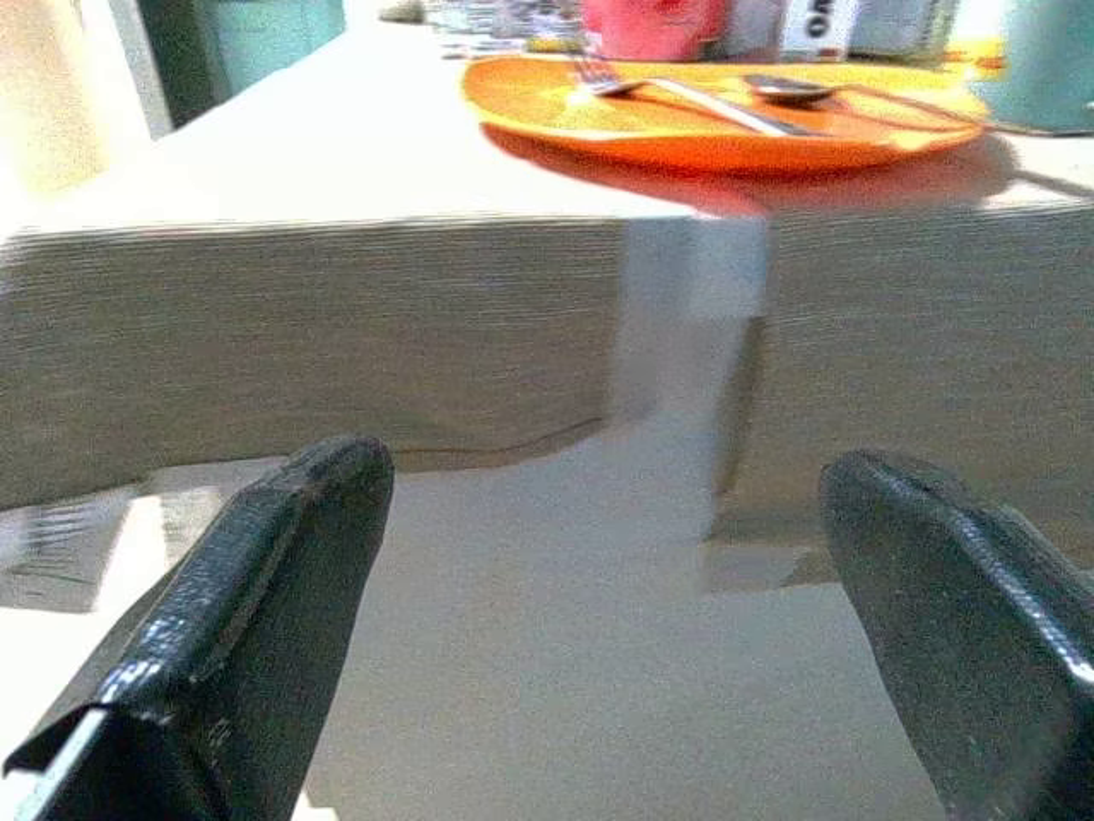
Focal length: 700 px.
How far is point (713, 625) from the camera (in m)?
0.369
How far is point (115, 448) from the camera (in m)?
0.231
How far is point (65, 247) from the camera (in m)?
0.198
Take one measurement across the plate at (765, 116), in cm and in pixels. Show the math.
Actual size: about 19.0 cm
Endpoints: (473, 110), (955, 121)
Size in the image = sqrt((955 - 473)^2 + (121 - 110)^2) = 482 px
